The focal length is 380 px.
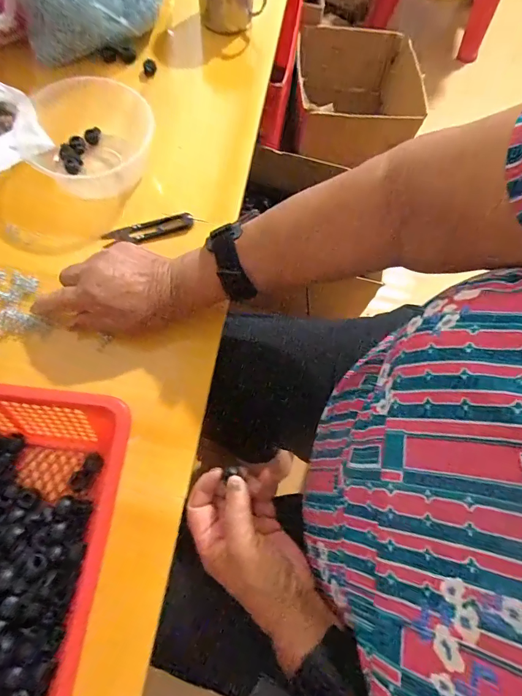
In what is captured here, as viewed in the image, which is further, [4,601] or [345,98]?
[345,98]

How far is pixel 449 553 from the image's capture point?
186 mm

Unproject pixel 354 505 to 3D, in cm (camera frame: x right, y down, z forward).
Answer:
(6.5, 11.0, 26.8)

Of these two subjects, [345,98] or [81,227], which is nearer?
[81,227]

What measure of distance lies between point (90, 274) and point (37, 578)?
0.25 m

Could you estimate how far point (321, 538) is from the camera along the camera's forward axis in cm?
31.3

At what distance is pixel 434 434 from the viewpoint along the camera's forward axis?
210 mm

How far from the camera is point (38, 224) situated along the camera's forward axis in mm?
427

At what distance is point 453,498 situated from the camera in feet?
0.63

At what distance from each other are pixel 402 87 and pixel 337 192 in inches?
44.80

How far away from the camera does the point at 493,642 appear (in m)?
0.16

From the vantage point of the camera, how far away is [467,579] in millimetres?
176

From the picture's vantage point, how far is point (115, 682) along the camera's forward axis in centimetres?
30.6

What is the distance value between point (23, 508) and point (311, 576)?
9.75 inches

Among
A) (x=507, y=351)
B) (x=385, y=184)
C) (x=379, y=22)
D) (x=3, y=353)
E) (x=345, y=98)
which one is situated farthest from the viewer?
(x=379, y=22)

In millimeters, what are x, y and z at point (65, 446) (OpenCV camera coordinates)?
(-179, 91, 352)

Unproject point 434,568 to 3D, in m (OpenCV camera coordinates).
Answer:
(0.086, 0.109, 0.190)

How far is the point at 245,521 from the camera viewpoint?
1.011 feet

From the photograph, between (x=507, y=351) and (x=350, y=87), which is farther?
(x=350, y=87)

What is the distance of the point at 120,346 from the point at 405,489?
297 mm

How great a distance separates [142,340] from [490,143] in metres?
0.32

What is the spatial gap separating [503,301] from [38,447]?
1.253ft

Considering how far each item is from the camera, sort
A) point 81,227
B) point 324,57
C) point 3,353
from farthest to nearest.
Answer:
point 324,57 → point 81,227 → point 3,353
